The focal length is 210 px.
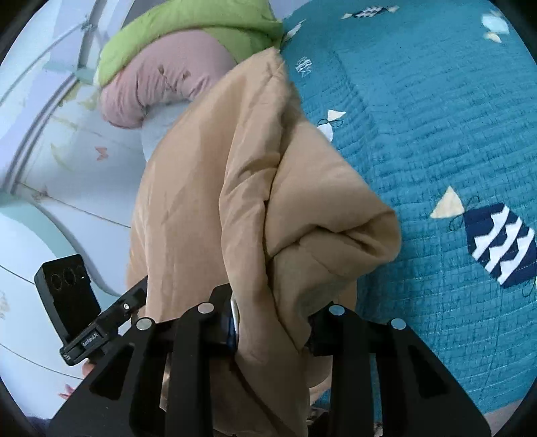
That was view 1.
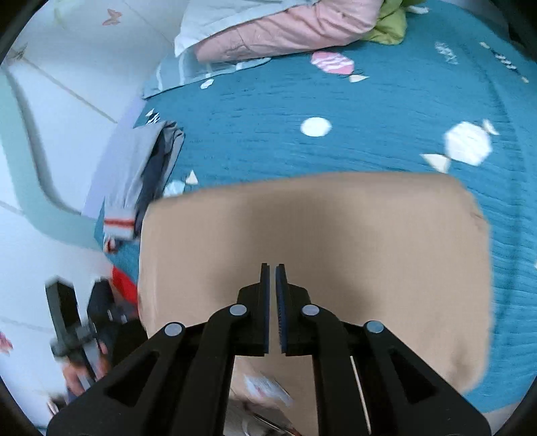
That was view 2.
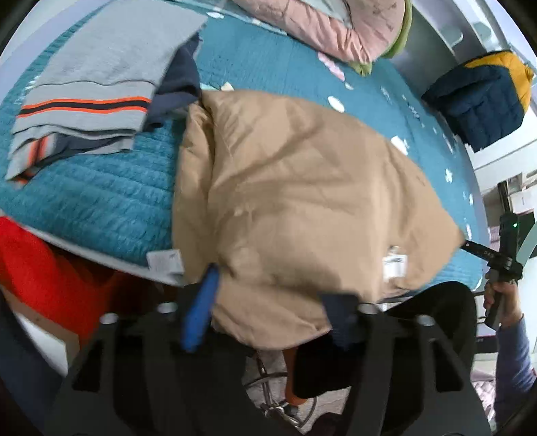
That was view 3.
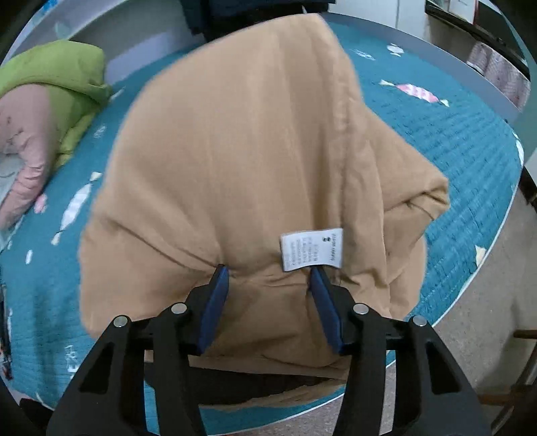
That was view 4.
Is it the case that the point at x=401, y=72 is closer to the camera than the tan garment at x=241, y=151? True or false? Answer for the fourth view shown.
false

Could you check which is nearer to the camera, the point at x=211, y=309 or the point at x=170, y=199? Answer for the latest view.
point at x=211, y=309

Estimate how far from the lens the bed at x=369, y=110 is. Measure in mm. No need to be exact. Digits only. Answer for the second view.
236

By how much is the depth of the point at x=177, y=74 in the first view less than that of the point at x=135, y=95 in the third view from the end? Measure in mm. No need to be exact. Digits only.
138

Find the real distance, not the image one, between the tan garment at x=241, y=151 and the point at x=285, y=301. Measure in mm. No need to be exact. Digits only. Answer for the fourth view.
85

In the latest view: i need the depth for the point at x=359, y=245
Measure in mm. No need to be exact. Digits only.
100

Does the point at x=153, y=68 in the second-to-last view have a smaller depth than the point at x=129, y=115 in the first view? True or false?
true

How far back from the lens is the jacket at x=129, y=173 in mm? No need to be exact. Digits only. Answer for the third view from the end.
340

